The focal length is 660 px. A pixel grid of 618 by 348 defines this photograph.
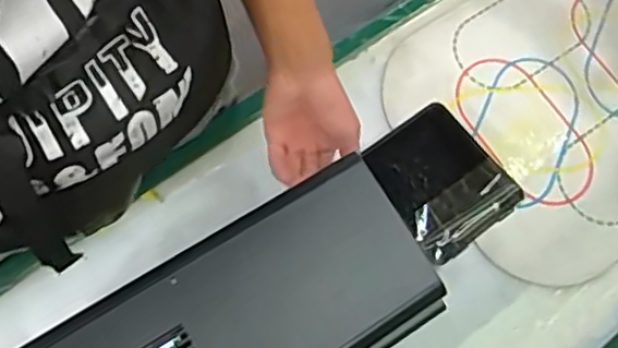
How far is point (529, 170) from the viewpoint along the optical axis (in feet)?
2.44

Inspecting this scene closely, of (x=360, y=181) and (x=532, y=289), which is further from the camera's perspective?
(x=532, y=289)

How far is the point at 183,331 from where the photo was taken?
19.59 inches

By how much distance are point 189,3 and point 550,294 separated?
1.616 ft

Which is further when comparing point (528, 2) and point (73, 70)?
point (528, 2)

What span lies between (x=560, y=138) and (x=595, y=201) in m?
0.08

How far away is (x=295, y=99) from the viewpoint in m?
0.58

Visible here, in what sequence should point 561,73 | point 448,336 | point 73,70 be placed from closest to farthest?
point 73,70
point 448,336
point 561,73

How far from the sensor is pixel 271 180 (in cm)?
72.4

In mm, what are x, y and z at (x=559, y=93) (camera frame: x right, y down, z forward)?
(296, -96, 765)

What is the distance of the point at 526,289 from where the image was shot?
2.313ft

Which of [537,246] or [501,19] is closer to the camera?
[537,246]

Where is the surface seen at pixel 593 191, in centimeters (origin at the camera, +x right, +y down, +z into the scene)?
(31.7, 1.8, 73.4)

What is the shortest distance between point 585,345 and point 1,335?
57.9cm

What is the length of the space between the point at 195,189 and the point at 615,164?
0.47m

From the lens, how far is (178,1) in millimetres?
419

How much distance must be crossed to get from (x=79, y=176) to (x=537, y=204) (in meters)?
0.50

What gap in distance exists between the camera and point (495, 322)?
27.30 inches

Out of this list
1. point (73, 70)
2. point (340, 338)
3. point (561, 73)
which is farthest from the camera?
point (561, 73)

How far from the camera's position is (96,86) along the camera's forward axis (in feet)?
1.33

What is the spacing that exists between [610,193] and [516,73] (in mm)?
170

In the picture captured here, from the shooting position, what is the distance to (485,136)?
74.8 cm

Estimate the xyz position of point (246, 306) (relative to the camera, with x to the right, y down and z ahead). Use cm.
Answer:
(-4.5, 9.6, 51.2)
